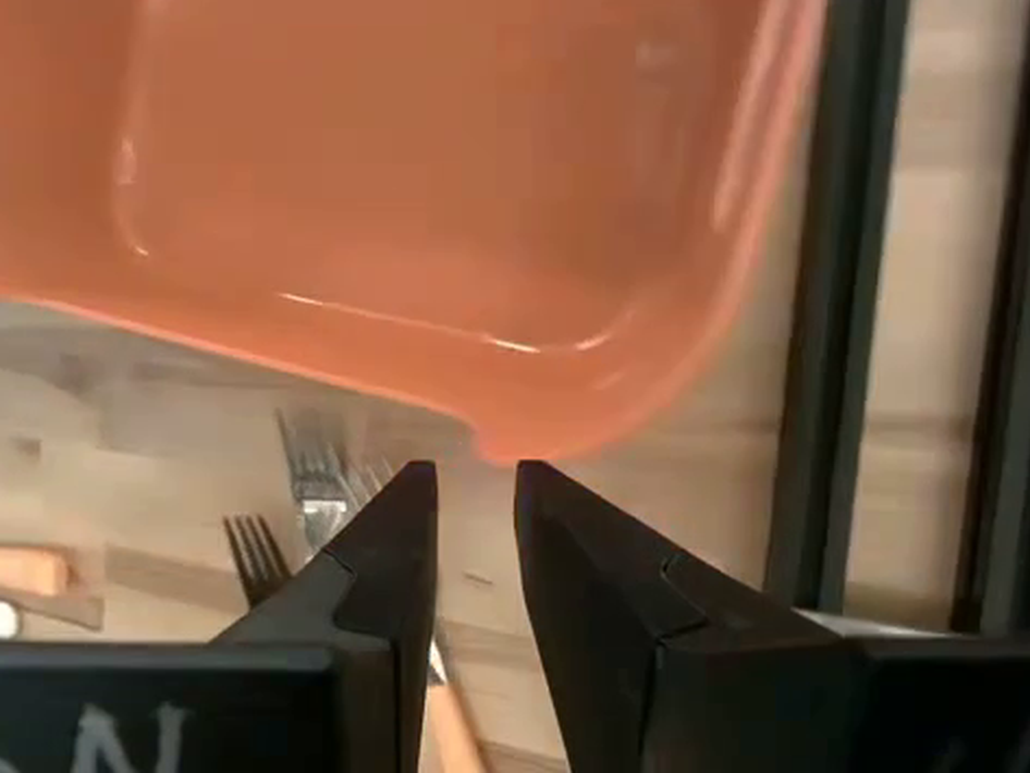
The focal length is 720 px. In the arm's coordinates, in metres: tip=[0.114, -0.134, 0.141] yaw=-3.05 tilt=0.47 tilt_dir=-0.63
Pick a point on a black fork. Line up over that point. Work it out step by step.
Black fork: pixel (260, 562)
Going straight down, the gripper lands at: (559, 449)
Gap right in the picture ≈ -0.141 m
Gap up in the picture ≈ -0.068 m
Picture right, in the arm's axes = (cos(yaw), sin(yaw)) = (cos(-3.05), sin(-3.05)) = (-0.996, -0.091)
Picture up, in the arm's axes = (-sin(yaw), cos(yaw)) = (0.091, -0.996)
Move = gap right × picture right + gap up × picture up = -0.141 × (-0.996, -0.091) + (-0.068) × (0.091, -0.996) = (0.134, 0.081) m
New position = tip + move = (0.114, -0.134) + (0.134, 0.081) = (0.248, -0.053) m
Distance to move = √(0.134² + 0.081²) = 0.157 m
Lined up to begin with (within 0.02 m)? 0.157 ≥ 0.02, so no
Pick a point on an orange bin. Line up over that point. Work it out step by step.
Orange bin: pixel (410, 194)
Going straight down, the gripper lands at: (559, 449)
Gap right in the picture ≈ -0.070 m
Gap up in the picture ≈ 0.077 m
Picture right, in the arm's axes = (cos(yaw), sin(yaw)) = (cos(-3.05), sin(-3.05)) = (-0.996, -0.091)
Picture up, in the arm's axes = (-sin(yaw), cos(yaw)) = (0.091, -0.996)
Move = gap right × picture right + gap up × picture up = -0.070 × (-0.996, -0.091) + 0.077 × (0.091, -0.996) = (0.077, -0.070) m
New position = tip + move = (0.114, -0.134) + (0.077, -0.070) = (0.191, -0.204) m
Distance to move = √(0.077² + (-0.070)²) = 0.104 m
Lined up to begin with (within 0.02 m)? 0.104 ≥ 0.02, so no
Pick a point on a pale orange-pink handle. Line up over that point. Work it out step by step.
Pale orange-pink handle: pixel (27, 569)
Going straight down, the gripper lands at: (559, 449)
Gap right in the picture ≈ -0.268 m
Gap up in the picture ≈ -0.085 m
Picture right, in the arm's axes = (cos(yaw), sin(yaw)) = (cos(-3.05), sin(-3.05)) = (-0.996, -0.091)
Picture up, in the arm's axes = (-sin(yaw), cos(yaw)) = (0.091, -0.996)
Move = gap right × picture right + gap up × picture up = -0.268 × (-0.996, -0.091) + (-0.085) × (0.091, -0.996) = (0.259, 0.109) m
New position = tip + move = (0.114, -0.134) + (0.259, 0.109) = (0.373, -0.025) m
Distance to move = √(0.259² + 0.109²) = 0.281 m
Lined up to begin with (within 0.02 m)? 0.281 ≥ 0.02, so no
